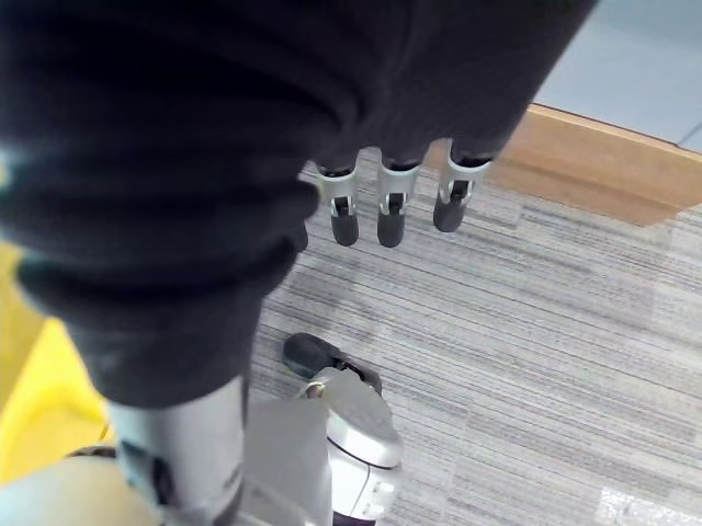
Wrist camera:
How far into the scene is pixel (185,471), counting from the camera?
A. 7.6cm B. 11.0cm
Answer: A. 7.6cm
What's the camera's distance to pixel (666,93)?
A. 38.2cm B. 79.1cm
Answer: A. 38.2cm
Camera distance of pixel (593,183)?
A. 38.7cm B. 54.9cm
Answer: B. 54.9cm
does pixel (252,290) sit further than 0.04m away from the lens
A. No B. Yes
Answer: B. Yes
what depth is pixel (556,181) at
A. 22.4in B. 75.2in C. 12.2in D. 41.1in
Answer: A. 22.4in
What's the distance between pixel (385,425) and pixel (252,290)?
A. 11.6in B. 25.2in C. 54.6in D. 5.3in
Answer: A. 11.6in
